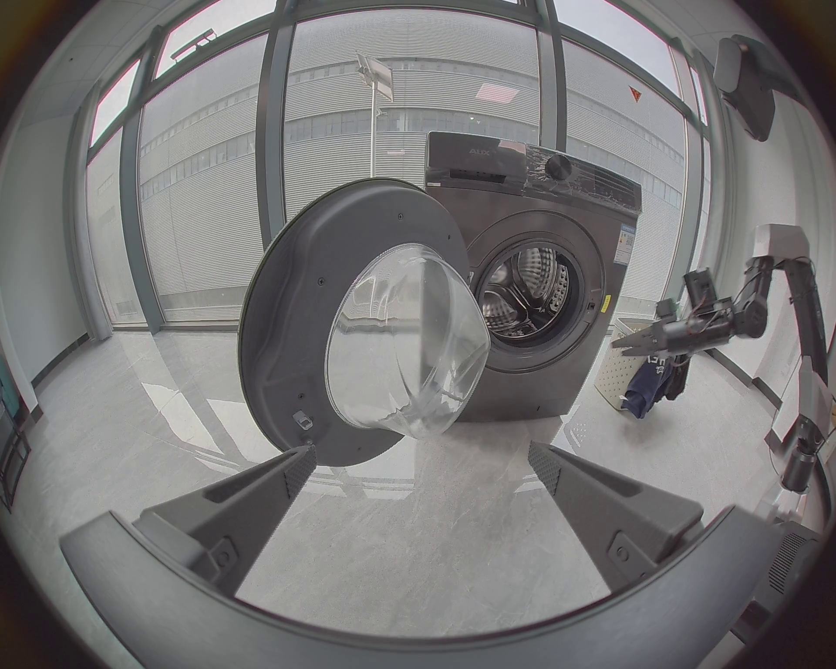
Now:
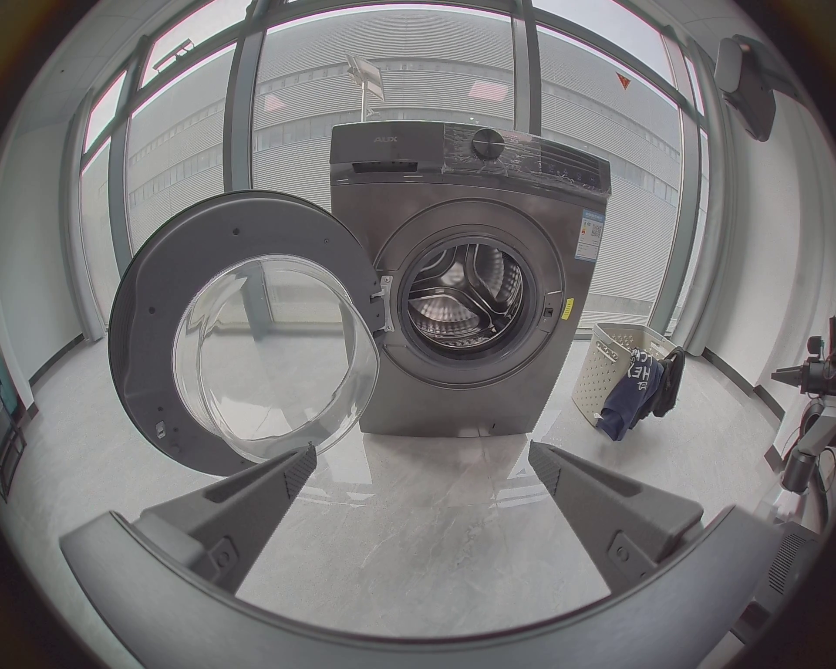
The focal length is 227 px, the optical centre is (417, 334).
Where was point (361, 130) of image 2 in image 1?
[456, 141]
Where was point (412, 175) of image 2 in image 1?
[500, 186]
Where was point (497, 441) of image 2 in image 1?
[539, 423]
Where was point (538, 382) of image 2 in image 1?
[578, 367]
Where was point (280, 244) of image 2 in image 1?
[424, 235]
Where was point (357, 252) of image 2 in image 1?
[462, 249]
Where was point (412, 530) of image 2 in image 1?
[483, 505]
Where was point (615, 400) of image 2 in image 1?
[638, 383]
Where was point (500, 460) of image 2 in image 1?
[544, 439]
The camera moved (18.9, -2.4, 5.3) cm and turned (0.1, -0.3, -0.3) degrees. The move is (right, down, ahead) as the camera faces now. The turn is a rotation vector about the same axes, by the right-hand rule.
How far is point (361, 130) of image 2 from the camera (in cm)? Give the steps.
Same point in image 1: (456, 141)
Lens distortion: too large to triangulate
Depth ~ 32.1 cm
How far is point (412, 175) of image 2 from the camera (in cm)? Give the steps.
Same point in image 1: (500, 186)
Lens distortion: too large to triangulate
Depth ~ 36.2 cm
